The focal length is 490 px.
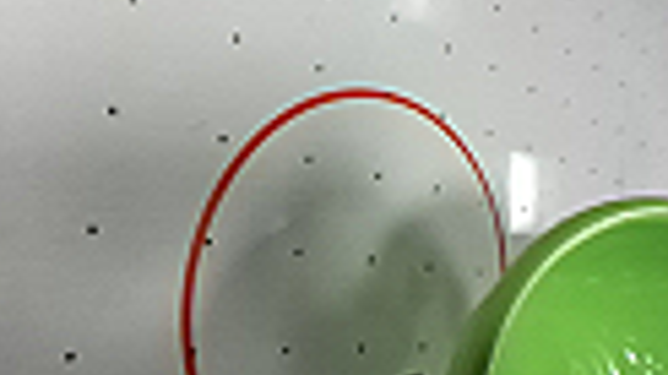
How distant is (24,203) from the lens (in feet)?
0.325

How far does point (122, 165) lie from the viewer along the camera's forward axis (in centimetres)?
11.0

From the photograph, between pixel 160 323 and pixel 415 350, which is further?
pixel 415 350

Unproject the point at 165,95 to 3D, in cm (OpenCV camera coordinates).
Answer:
(-3.9, -2.2, 11.6)

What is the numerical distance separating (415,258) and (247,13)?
8.9 cm

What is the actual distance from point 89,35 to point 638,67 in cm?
27.3

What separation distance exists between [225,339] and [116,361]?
0.025 metres

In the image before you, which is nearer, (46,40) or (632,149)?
(46,40)

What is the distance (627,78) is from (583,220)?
0.181 meters

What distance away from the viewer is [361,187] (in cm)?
14.8

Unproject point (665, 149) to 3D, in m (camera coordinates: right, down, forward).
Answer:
(0.194, -0.022, 0.283)

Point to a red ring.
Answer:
(203, 269)

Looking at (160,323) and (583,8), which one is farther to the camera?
(583,8)

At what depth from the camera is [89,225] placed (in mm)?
106

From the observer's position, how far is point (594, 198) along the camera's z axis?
0.232 meters

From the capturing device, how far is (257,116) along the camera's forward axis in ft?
0.425

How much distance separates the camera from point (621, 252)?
143 millimetres

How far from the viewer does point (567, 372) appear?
15.8 centimetres
